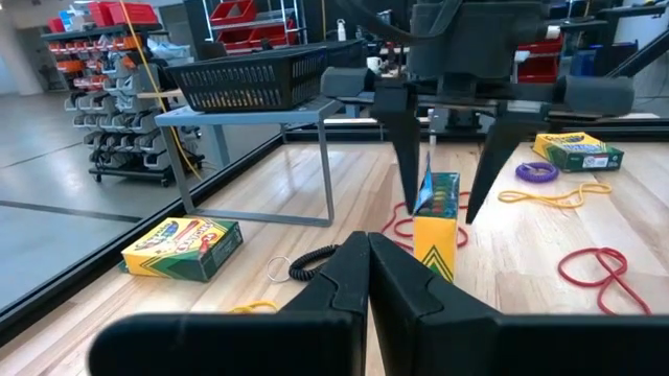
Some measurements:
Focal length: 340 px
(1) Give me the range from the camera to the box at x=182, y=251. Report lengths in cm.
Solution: Its depth is about 33.0 cm.
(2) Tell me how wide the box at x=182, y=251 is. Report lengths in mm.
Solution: That'd be about 104 mm.
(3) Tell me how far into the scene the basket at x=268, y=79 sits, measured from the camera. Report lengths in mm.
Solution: Estimated at 334 mm.
